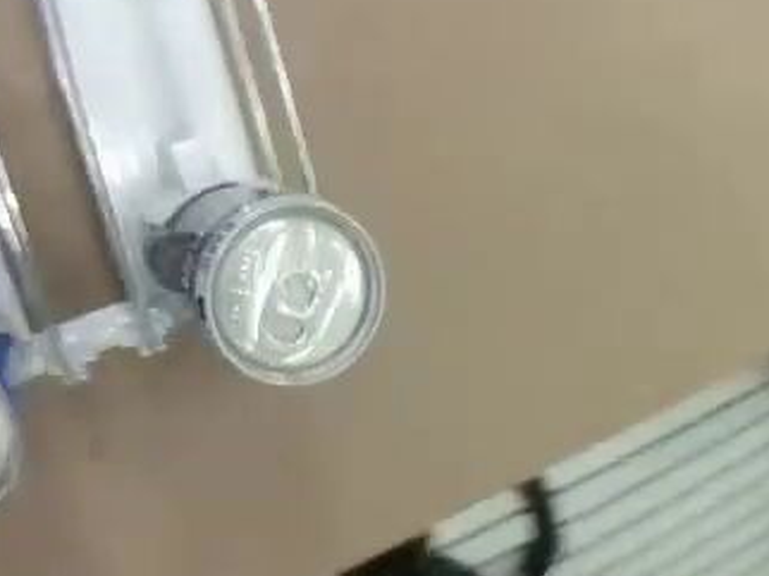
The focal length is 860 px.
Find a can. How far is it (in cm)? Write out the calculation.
Position in the image: (283, 276)
Opposite edges: (212, 337), (339, 211)
Apparent size = sqrt((339 - 212)**2 + (337 - 211)**2) = 179 px
Actual size ~ 5.1 cm
Distance from the camera = focal length * actual size / apparent size = 860 * 5.1 / 179 = 24.5 cm
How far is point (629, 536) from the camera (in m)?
0.715
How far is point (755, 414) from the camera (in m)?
0.745
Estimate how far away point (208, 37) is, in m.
0.348
